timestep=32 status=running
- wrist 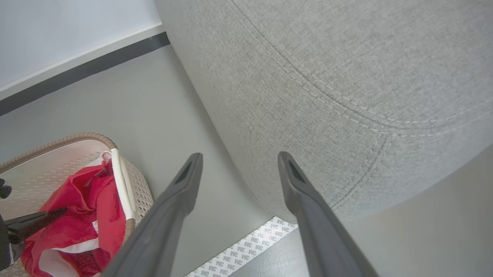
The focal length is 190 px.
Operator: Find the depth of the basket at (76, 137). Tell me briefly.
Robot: The depth is 30.8 centimeters.
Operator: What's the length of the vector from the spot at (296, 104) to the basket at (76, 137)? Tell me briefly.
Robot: Around 36.5 centimeters, point to point.
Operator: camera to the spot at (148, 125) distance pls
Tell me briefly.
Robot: It's about 47.6 centimeters away.
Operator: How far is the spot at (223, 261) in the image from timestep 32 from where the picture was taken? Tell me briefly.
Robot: The depth is 36.6 centimeters.
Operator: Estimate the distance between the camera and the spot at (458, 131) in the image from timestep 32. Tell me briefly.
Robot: 11.7 centimeters from the camera.
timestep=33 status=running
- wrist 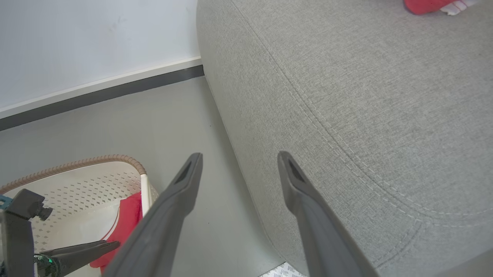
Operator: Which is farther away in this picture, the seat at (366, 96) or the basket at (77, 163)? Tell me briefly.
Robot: My answer is the basket.
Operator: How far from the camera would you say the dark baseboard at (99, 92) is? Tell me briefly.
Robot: Looks like 56.0 centimeters.
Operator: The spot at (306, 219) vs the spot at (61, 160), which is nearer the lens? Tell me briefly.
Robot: The spot at (306, 219) is closer to the camera.
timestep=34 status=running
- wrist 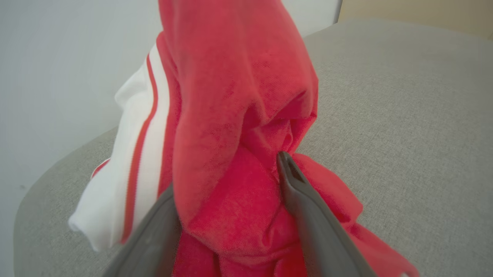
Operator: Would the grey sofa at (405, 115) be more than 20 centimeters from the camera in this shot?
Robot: yes
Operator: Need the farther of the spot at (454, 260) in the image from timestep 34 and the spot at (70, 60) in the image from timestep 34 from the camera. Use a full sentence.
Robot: The spot at (70, 60) in the image from timestep 34 is the more distant one.
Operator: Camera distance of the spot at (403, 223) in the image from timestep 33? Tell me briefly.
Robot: That's 12.7 centimeters.
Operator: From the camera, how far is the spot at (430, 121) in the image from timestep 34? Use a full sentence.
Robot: The camera is 23.3 centimeters from the spot at (430, 121) in the image from timestep 34.
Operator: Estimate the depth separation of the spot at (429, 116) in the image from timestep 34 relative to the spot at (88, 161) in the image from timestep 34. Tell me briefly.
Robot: About 4.2 centimeters.
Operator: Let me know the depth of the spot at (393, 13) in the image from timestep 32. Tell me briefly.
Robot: 11.7 centimeters.
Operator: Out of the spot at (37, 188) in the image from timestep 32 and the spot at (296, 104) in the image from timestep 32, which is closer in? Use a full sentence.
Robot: The spot at (296, 104) in the image from timestep 32 is in front.
